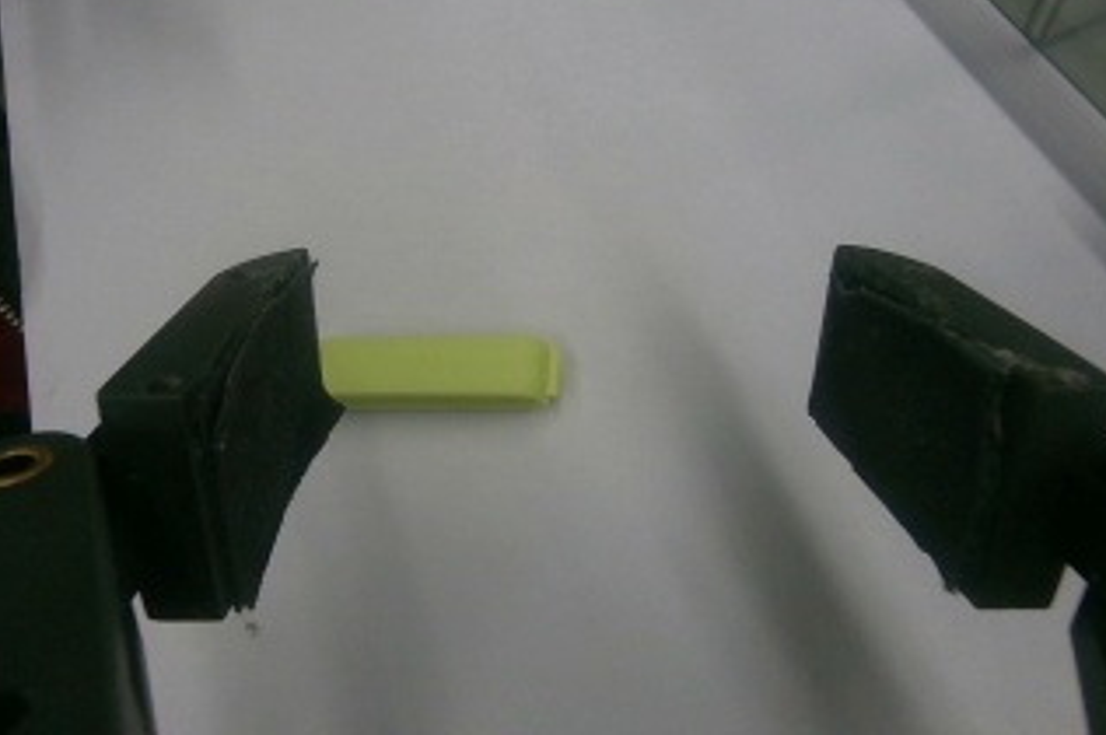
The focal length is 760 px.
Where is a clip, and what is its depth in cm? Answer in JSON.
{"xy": [439, 369], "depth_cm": 15.4}
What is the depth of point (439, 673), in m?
0.142
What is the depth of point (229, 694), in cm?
15.0
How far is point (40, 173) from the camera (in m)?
0.227
